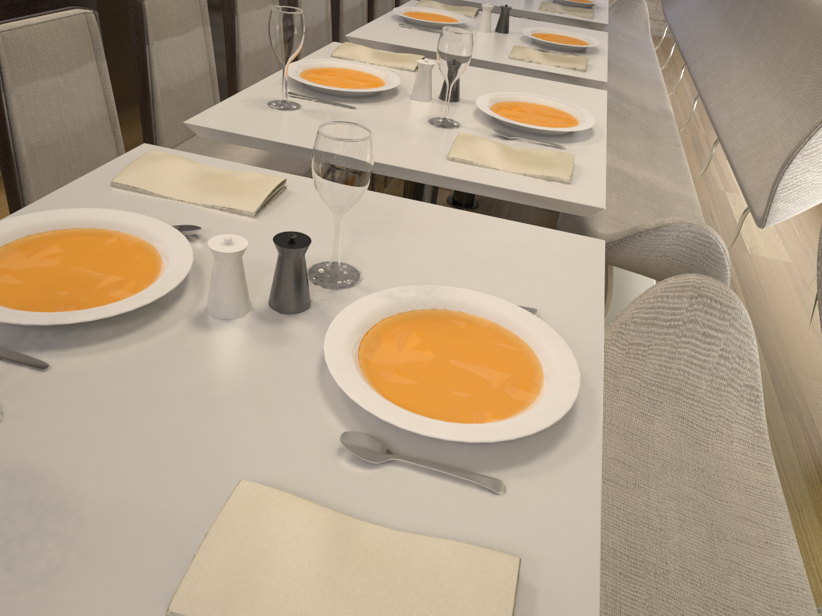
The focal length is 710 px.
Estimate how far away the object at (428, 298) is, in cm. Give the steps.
Edges: (324, 336), (578, 392)
Physical span ≈ 32.8 cm
Span in pixels = √((578 - 324)² + (392 - 336)²) = 260 px
Depth = focal length × physical span / span in pixels = 710 × 32.8 / 260 = 89.6 cm
